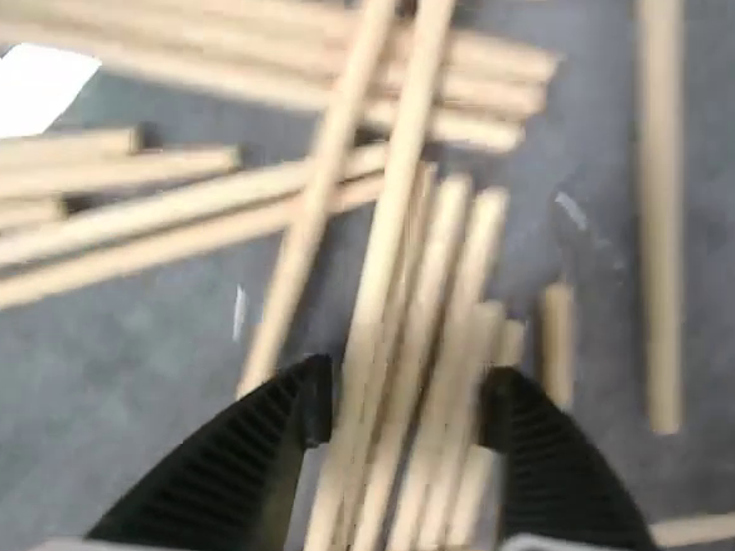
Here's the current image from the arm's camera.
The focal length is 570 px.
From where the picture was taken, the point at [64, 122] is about 10.3 centimeters away.
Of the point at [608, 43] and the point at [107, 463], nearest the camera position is the point at [608, 43].
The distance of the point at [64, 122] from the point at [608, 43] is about 9.7 centimeters.
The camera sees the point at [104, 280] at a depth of 11.4 centimeters.
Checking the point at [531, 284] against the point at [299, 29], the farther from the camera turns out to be the point at [531, 284].
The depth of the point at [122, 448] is 12.8 centimeters.
